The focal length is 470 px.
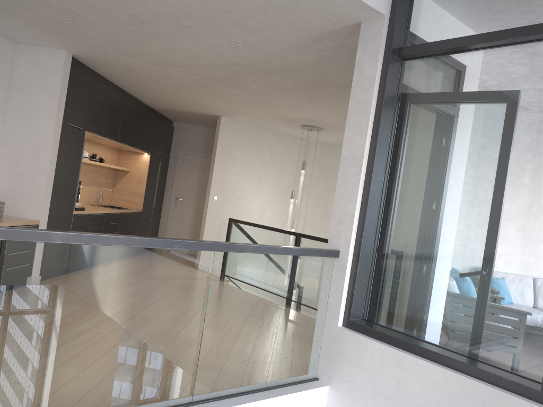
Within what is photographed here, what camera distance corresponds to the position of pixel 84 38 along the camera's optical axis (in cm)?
476

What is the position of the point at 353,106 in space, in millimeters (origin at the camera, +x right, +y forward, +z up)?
(567, 3255, 670)

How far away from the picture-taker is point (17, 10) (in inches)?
165

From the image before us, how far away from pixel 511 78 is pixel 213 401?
2468mm

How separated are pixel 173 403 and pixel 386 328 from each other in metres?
1.40

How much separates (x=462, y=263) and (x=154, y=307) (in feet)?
5.72

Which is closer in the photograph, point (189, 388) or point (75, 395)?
point (75, 395)

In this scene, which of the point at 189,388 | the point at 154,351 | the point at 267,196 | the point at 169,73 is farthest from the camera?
the point at 267,196

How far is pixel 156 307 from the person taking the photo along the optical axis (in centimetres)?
235

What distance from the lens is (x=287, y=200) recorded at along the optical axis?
30.9 feet

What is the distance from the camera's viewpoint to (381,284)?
3.13 m

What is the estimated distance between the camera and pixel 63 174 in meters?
5.68

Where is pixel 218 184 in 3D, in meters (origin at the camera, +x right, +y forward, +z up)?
(-0.93, 8.31, 0.33)

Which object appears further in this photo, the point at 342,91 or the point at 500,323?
the point at 342,91

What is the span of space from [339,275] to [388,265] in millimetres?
333

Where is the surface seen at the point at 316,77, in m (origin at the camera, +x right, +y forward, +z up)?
(0.47, 4.87, 1.30)

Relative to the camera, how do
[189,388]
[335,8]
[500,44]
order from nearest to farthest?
[189,388]
[500,44]
[335,8]

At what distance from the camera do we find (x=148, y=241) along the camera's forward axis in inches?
89.2

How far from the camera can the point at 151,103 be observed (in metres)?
8.01

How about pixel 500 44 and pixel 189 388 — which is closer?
pixel 189 388

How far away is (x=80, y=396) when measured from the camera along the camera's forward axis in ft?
7.05

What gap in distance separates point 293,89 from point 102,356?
13.3 ft

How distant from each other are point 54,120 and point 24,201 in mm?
978
